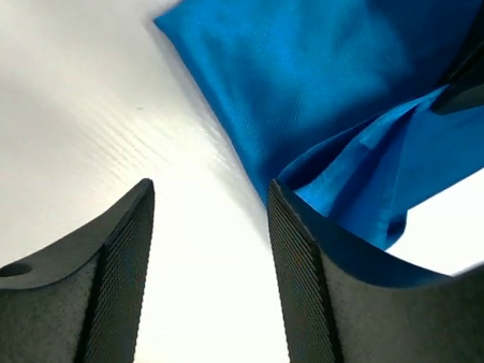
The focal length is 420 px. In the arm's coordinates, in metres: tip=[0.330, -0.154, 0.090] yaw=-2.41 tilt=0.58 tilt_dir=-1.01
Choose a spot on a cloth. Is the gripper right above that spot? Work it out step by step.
Cloth: pixel (319, 45)
Going straight down, the gripper lands at: (193, 127)
Error right in the picture ≈ 0.065 m
Error up in the picture ≈ 0.044 m
Picture right, in the arm's axes = (cos(yaw), sin(yaw)) = (cos(-2.41), sin(-2.41)) = (-0.744, -0.668)
Picture up, in the arm's axes = (-sin(yaw), cos(yaw)) = (0.668, -0.744)
Move = error right × picture right + error up × picture up = 0.065 × (-0.744, -0.668) + 0.044 × (0.668, -0.744) = (-0.019, -0.076) m
Target = tip + move = (0.330, -0.154) + (-0.019, -0.076) = (0.311, -0.230) m
Distance to move = √((-0.019)² + (-0.076)²) = 0.078 m
Lined up (within 0.02 m)? 0.078 ≥ 0.02, so no
